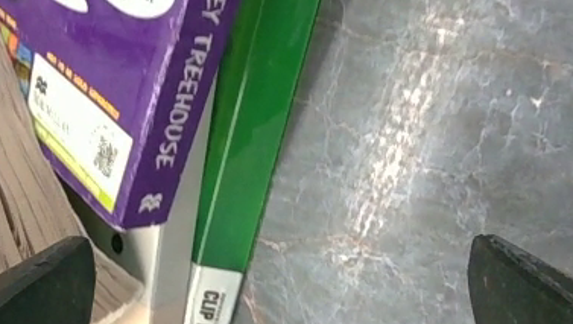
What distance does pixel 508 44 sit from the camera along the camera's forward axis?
0.197 metres

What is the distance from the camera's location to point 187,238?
9.87 inches

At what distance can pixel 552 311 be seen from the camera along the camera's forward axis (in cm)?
10.2

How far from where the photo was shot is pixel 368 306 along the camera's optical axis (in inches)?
9.20

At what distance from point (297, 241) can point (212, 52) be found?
0.082 meters

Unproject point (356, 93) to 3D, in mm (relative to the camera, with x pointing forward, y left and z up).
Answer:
(226, -24, 23)

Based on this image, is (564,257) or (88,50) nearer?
(564,257)

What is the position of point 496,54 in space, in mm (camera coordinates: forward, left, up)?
(199, -63, 33)

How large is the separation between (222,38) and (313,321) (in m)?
0.112

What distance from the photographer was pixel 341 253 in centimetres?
23.7

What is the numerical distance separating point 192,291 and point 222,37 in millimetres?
108

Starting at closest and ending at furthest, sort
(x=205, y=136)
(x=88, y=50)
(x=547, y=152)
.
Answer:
(x=547, y=152) < (x=88, y=50) < (x=205, y=136)

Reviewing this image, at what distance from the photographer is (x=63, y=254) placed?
5.06 inches

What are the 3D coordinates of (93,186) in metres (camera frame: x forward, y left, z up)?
(0.224, 0.066, -0.008)

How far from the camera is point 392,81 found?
0.218 m

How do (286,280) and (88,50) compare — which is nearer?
(88,50)

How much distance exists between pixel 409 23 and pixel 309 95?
0.045 metres

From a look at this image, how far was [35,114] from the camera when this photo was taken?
0.818 ft

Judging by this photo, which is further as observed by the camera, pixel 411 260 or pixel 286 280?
pixel 286 280

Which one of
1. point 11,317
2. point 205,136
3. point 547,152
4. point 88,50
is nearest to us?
point 11,317

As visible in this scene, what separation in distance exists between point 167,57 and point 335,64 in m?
0.062

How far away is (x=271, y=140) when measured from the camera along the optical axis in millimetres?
243

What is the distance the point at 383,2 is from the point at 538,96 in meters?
0.059
